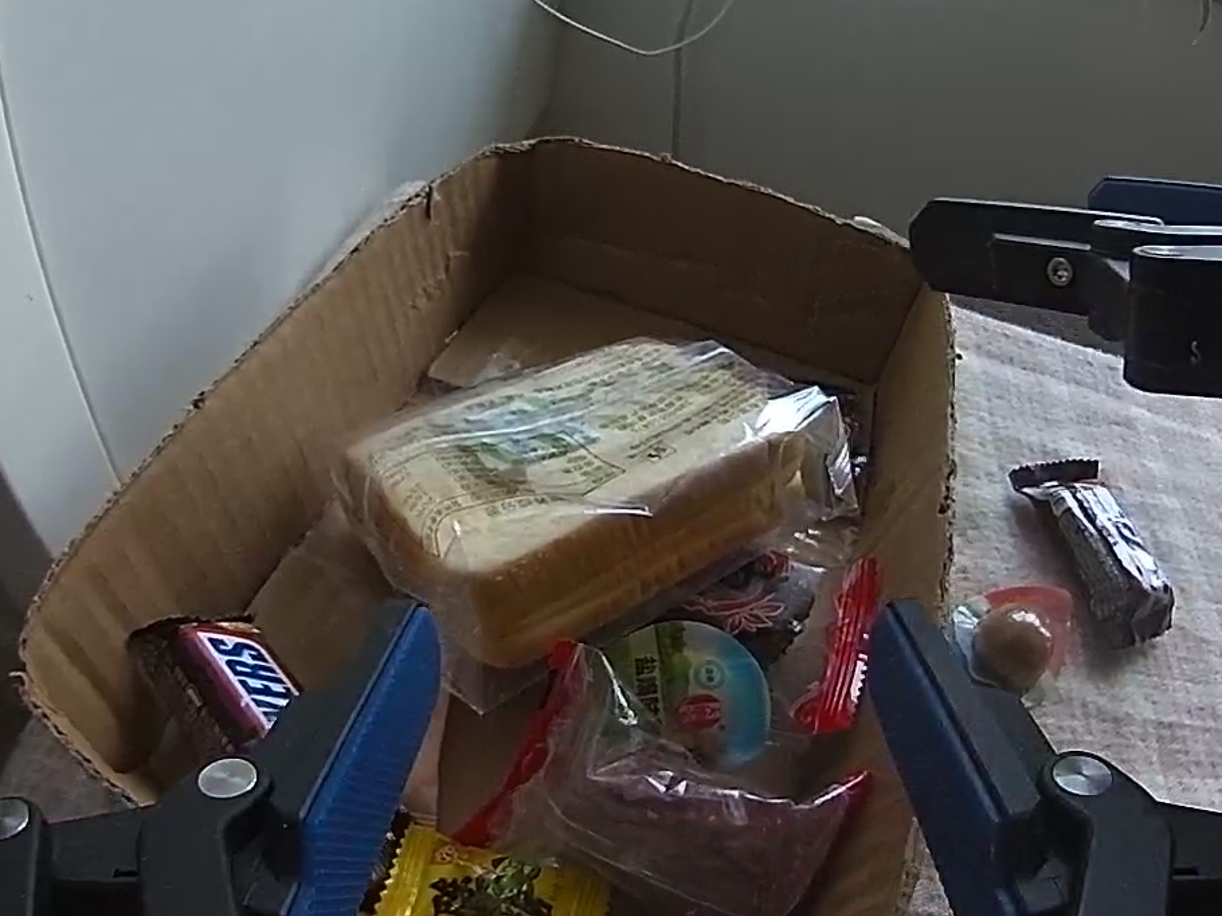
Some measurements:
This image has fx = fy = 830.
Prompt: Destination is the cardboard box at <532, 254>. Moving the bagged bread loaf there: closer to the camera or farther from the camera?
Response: Farther

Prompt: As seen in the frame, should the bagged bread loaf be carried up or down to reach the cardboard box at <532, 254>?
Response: Up

